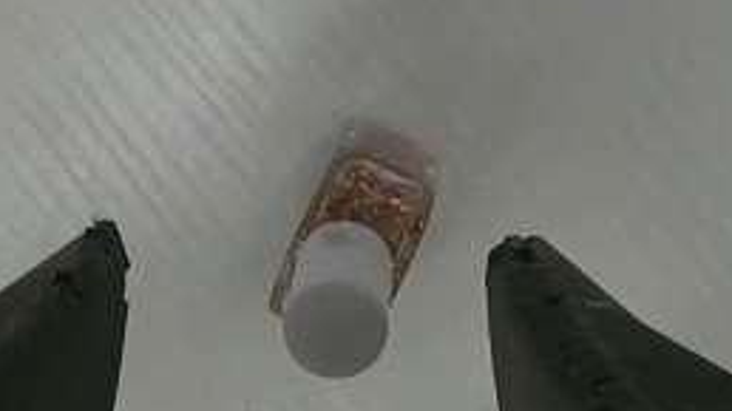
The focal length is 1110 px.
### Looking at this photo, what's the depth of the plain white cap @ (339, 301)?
17.1 cm.

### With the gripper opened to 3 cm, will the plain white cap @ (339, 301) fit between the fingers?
Yes.

